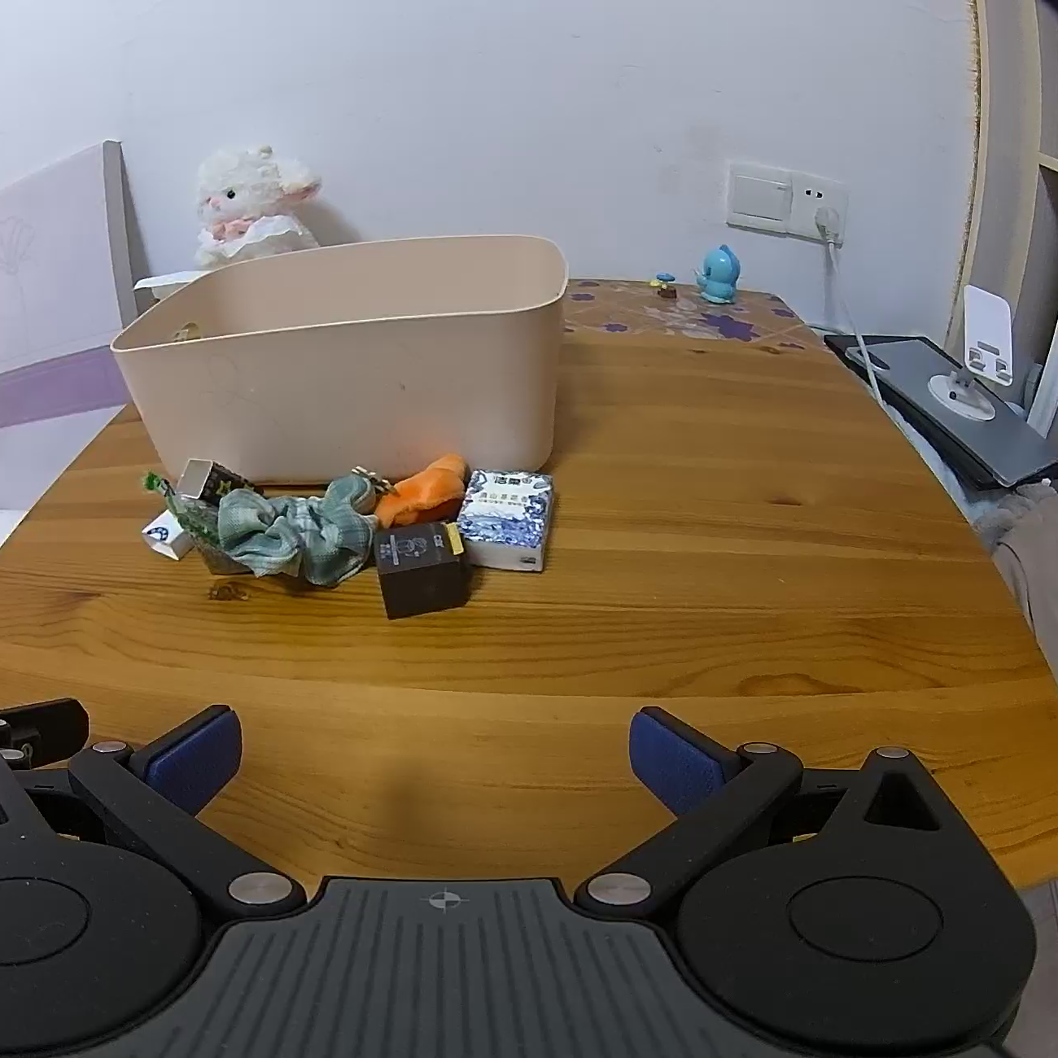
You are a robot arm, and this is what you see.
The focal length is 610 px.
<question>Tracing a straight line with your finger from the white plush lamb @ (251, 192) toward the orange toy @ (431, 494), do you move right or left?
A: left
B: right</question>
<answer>B</answer>
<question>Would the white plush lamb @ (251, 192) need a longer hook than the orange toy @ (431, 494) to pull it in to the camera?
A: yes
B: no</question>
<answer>A</answer>
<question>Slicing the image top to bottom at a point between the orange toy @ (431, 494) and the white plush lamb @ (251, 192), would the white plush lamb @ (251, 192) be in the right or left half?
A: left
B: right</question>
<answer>A</answer>
